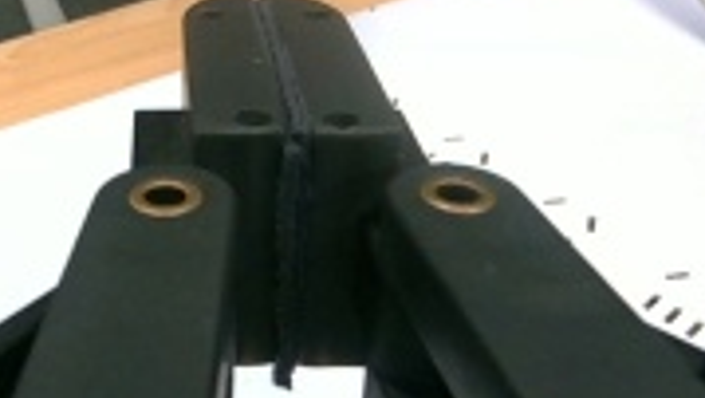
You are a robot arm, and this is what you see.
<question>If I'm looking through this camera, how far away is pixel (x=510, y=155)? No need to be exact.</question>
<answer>~13 inches</answer>
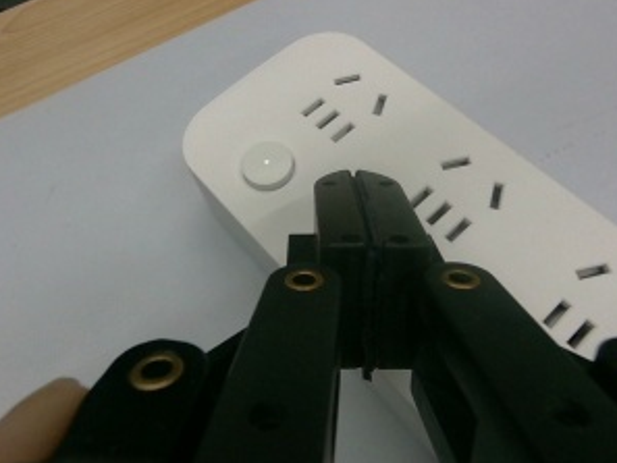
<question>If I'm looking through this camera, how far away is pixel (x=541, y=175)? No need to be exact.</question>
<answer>~5 inches</answer>
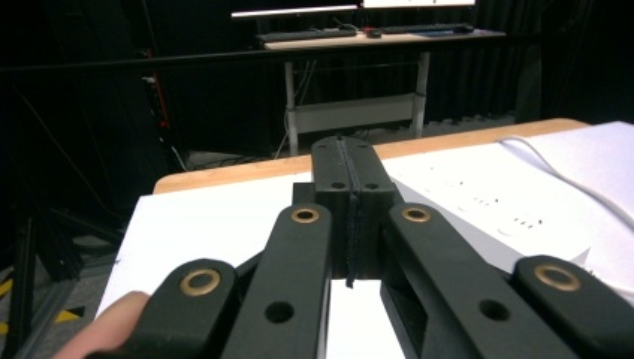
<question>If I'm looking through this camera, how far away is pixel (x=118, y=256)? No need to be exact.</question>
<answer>~13 inches</answer>
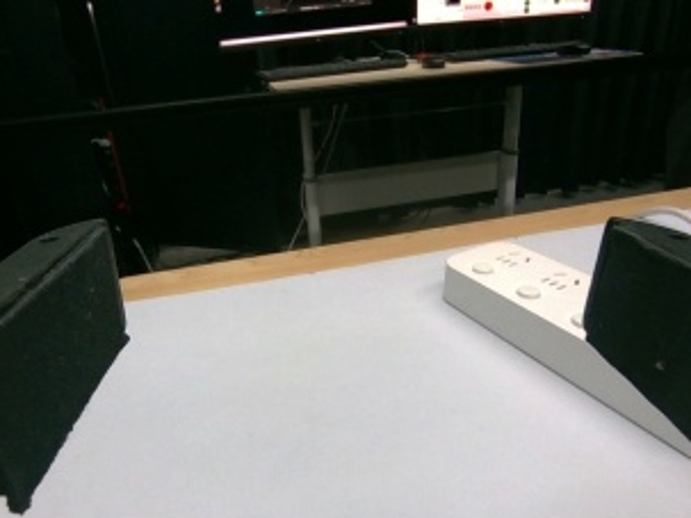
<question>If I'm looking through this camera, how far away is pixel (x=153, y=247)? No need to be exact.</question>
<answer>~88 inches</answer>
